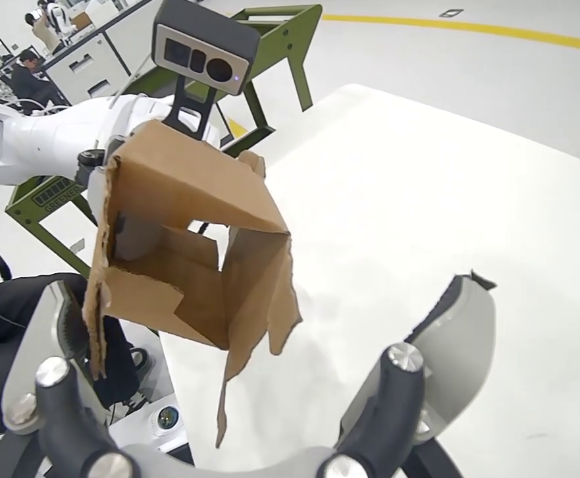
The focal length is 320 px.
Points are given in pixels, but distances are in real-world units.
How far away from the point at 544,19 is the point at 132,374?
2749 mm

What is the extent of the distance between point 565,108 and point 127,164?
1.846m

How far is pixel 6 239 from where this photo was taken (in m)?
2.140

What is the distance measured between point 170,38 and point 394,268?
13.48 inches

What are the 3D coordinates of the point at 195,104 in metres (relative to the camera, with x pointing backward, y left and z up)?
(-0.265, 0.082, 0.113)

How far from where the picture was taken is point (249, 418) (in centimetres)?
34.7

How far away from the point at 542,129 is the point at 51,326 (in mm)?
1765

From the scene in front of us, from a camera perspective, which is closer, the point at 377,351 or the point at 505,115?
the point at 377,351

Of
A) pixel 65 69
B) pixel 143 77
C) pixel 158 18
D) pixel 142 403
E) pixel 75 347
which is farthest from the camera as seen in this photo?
pixel 65 69

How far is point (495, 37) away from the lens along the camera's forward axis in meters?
1.978

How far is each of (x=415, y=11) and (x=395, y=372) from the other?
10.394 ft

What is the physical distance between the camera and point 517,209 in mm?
417

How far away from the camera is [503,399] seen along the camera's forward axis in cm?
29.6

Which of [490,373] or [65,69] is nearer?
[490,373]

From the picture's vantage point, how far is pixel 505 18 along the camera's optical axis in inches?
81.83

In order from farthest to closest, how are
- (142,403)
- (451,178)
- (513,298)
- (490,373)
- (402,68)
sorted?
(402,68)
(142,403)
(451,178)
(513,298)
(490,373)

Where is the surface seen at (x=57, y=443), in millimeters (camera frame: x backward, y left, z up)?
(-53, 47, -41)

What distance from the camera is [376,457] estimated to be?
6.1 centimetres

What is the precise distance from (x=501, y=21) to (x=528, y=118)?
3.398 feet

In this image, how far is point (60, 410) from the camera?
0.060 m

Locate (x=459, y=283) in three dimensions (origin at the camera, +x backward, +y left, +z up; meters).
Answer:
(-0.093, -0.046, -0.013)

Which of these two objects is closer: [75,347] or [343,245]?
[75,347]

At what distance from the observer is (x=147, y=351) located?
3.527 ft
